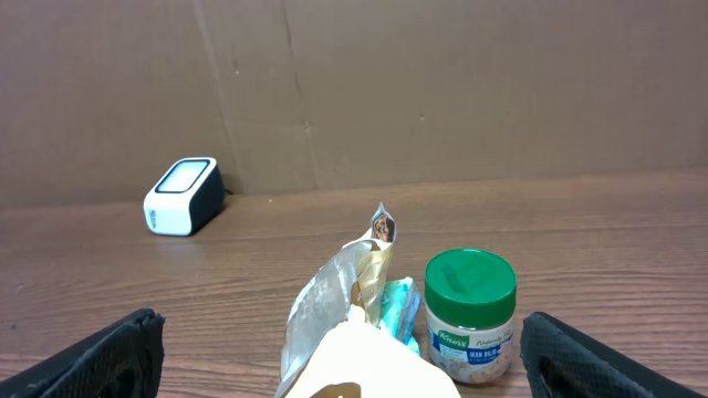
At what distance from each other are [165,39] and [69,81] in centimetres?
22.3

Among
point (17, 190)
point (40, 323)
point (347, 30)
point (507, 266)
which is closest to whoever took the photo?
point (507, 266)

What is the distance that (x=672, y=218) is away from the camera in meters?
0.44

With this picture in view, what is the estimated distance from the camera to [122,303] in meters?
0.42

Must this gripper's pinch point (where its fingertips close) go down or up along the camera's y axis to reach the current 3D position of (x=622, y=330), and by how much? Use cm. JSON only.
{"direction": "down", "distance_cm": 7.8}

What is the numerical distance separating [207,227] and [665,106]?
2.359 feet

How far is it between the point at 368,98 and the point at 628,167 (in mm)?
429

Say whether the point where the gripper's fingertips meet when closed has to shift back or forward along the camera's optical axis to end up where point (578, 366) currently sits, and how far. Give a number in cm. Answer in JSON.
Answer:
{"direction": "back", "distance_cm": 2.2}

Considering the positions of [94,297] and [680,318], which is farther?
[94,297]

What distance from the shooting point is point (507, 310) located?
245 millimetres

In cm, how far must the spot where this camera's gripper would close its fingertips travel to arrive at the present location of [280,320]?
29.5

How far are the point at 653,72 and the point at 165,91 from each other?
76.7cm

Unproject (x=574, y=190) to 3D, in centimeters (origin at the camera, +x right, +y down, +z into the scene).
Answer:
(33.7, -1.0, 53.7)

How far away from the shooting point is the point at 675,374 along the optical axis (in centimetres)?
26.3

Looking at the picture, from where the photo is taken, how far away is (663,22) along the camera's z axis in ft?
1.57

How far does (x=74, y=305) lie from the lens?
1.412 feet

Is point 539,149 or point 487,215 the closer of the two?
point 487,215

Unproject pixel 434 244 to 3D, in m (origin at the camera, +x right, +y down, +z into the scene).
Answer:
(0.105, 0.060, 0.453)

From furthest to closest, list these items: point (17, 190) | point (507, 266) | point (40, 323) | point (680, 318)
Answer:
point (17, 190)
point (40, 323)
point (680, 318)
point (507, 266)

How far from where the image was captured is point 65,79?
0.65 meters

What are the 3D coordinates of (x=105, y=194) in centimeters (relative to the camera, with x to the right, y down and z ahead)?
(-51.7, -0.7, 75.0)

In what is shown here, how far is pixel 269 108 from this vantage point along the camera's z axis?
615 millimetres

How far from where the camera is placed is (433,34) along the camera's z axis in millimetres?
527

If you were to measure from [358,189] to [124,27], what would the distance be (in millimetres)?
476

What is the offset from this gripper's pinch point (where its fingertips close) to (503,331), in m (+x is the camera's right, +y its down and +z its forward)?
(0.107, 0.059, 0.155)

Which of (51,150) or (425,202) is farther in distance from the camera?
(51,150)

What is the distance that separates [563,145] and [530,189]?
9.1cm
